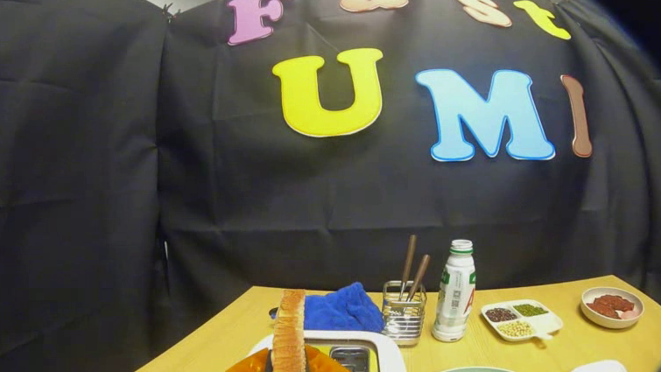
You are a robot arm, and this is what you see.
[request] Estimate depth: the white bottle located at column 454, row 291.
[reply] I'd say 42.0 cm.
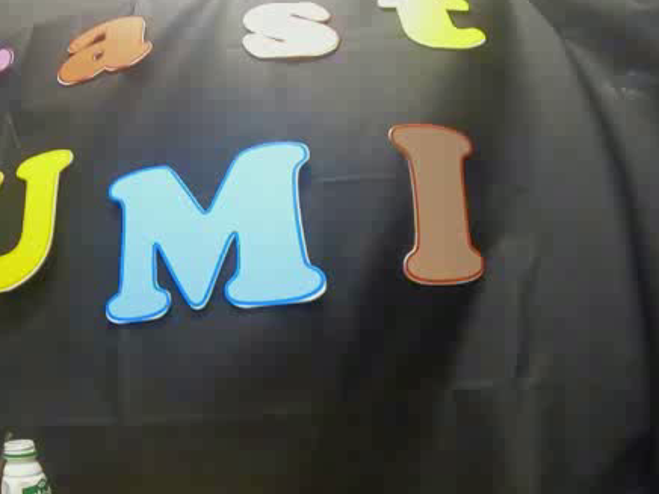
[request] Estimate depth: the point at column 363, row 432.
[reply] I'd say 68.1 cm.
